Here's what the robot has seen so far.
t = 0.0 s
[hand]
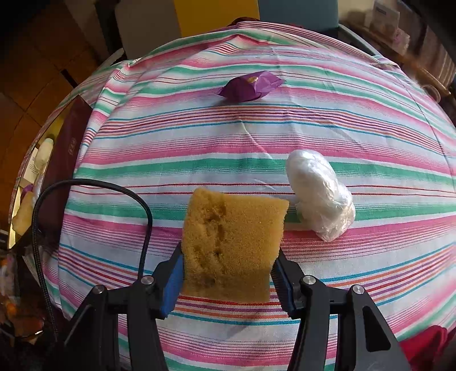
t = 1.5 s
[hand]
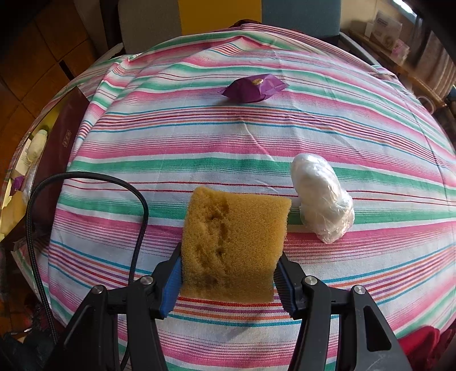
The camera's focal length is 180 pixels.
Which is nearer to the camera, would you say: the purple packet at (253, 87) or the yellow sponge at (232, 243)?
Should be the yellow sponge.
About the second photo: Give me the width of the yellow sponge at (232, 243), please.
roughly 59 millimetres
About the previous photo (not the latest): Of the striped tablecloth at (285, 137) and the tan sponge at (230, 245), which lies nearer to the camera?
Pretty sure it's the tan sponge.
